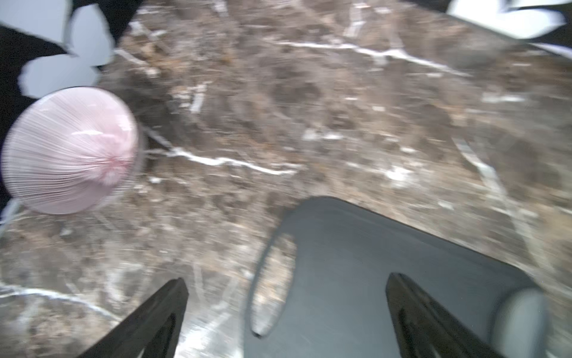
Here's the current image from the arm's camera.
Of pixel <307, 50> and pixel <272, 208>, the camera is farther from pixel <307, 50>.
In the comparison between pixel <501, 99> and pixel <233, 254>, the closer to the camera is pixel <233, 254>.
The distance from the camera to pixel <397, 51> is 29.0 centimetres.
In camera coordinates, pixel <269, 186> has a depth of 24.5 centimetres.
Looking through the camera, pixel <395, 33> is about 29.6 centimetres away.
